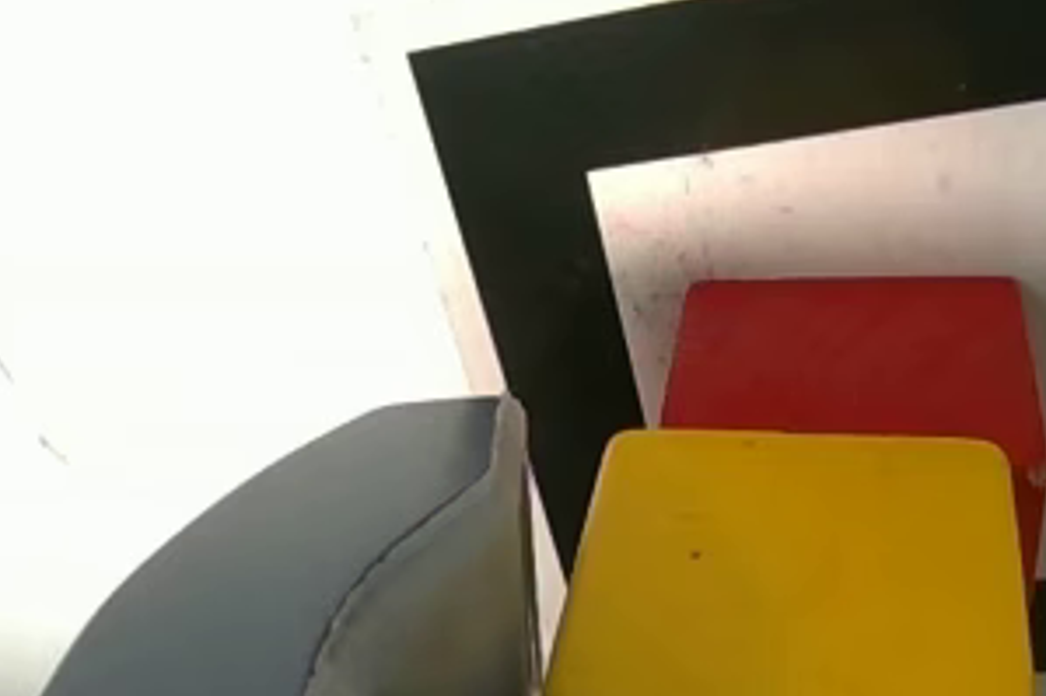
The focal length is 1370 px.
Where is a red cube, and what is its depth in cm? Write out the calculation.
Position in the image: (834, 358)
Edges: (673, 355), (1042, 435)
Size in the image = sqrt((1042 - 673)^2 + (435 - 355)^2) = 378 px
Physical size: about 4.3 cm
Depth = focal length * physical size / size in the image = 1370 * 4.3 / 378 = 15.6 cm
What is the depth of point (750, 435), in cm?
13.8
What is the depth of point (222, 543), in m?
0.101
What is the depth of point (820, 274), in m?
0.171
